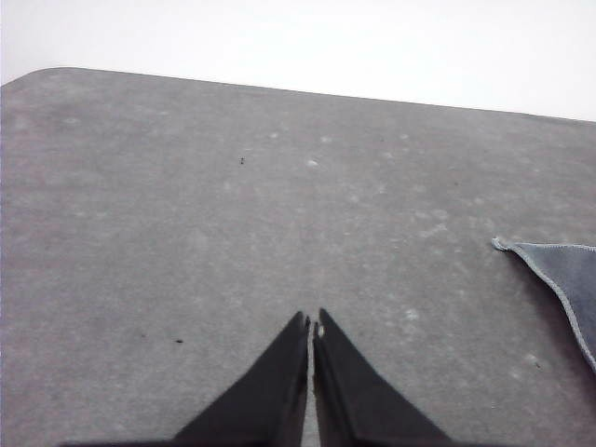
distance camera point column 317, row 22 62.3 centimeters
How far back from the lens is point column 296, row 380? 8.8 centimeters
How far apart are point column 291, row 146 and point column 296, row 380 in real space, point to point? 44.0 centimeters
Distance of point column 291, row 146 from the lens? 50.9 centimeters
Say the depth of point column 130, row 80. 65.0 centimeters
